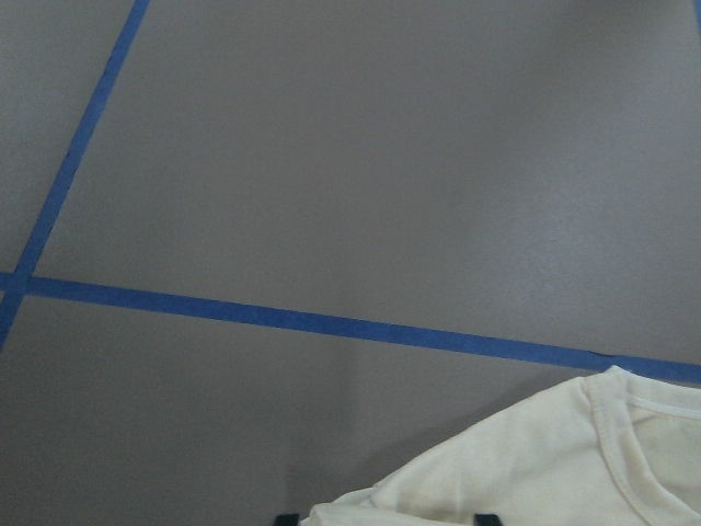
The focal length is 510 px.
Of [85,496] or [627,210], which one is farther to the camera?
[627,210]

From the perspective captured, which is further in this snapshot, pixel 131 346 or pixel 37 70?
pixel 37 70

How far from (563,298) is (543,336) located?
26mm

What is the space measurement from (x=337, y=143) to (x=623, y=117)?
0.613ft

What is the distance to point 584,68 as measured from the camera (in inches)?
13.62

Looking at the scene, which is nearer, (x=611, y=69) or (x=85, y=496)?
(x=85, y=496)

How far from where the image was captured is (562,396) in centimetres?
24.7

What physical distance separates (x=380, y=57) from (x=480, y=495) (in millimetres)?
270

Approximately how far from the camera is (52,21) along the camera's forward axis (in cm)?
34.1

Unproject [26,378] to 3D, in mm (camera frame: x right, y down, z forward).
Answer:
(-155, 54, 243)

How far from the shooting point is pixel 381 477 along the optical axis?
23.3 centimetres

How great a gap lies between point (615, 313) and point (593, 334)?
1.8 cm

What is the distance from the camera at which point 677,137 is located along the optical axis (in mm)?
324

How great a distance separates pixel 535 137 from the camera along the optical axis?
31.9 cm

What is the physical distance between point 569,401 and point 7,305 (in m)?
0.283

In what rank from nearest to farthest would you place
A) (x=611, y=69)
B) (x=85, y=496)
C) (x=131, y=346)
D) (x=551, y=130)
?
(x=85, y=496) < (x=131, y=346) < (x=551, y=130) < (x=611, y=69)

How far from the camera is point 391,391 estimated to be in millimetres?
249

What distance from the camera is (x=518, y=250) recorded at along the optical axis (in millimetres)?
285

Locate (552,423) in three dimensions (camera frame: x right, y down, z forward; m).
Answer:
(0.095, 0.075, 0.241)

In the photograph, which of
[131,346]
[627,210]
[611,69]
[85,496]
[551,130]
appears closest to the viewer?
[85,496]

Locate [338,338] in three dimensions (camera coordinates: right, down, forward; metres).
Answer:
(-0.006, 0.037, 0.259)

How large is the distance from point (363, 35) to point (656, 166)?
207mm

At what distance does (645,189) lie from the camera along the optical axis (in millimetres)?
307
